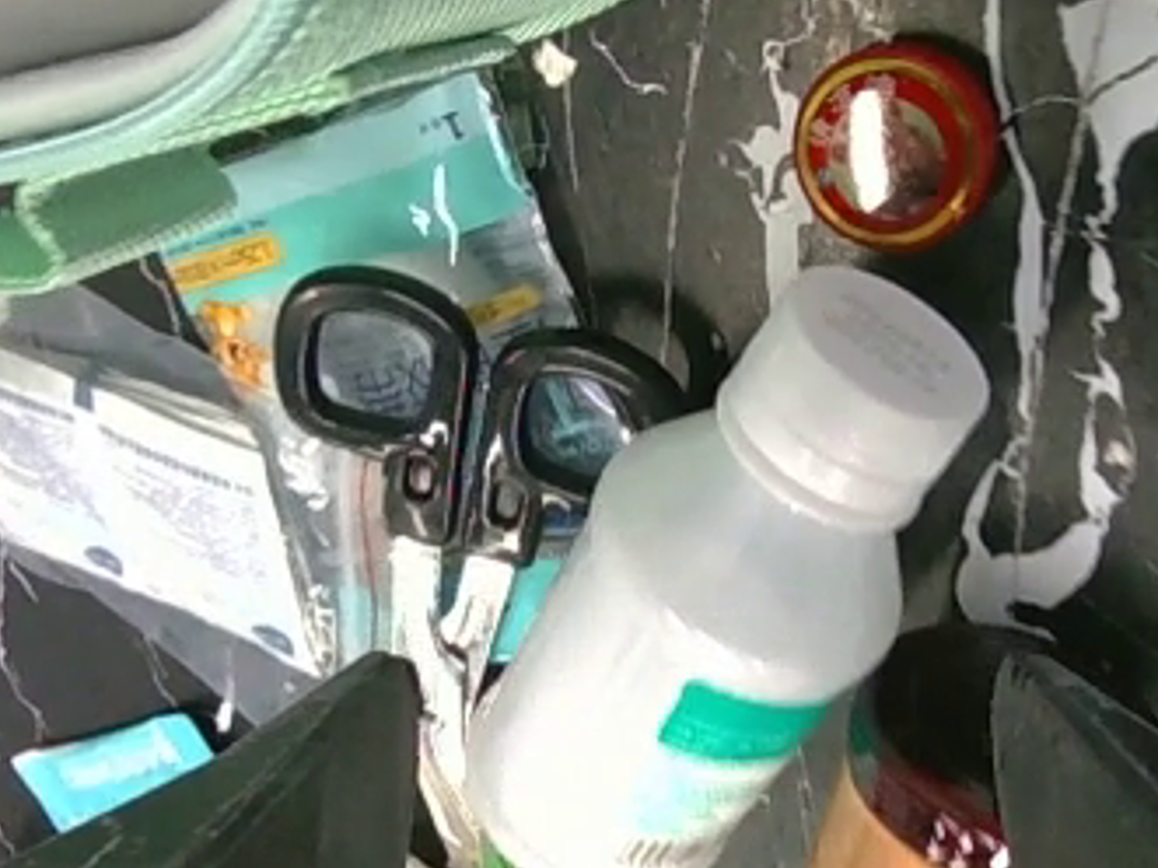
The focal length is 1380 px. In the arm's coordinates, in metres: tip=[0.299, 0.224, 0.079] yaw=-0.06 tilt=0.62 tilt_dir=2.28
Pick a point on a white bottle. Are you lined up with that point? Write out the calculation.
White bottle: at (725, 600)
Spot straight below the gripper: (811, 590)
Offset right in the picture: about -0.011 m
Offset up in the picture: about -0.003 m
Picture right, in the arm's axes = (cos(yaw), sin(yaw)) = (cos(-0.06), sin(-0.06)) = (0.998, -0.060)
Picture up, in the arm's axes = (-sin(yaw), cos(yaw)) = (0.060, 0.998)
Move = offset right * picture right + offset up * picture up = -0.011 * (0.998, -0.060) + (-0.003) * (0.060, 0.998) = (-0.011, -0.002) m
Target = tip + move = (0.299, 0.224) + (-0.011, -0.002) = (0.288, 0.222) m
Distance to move = sqrt((-0.011)^2 + (-0.002)^2) = 0.011 m
Lined up (within 0.02 m)? 0.011 < 0.02, so yes
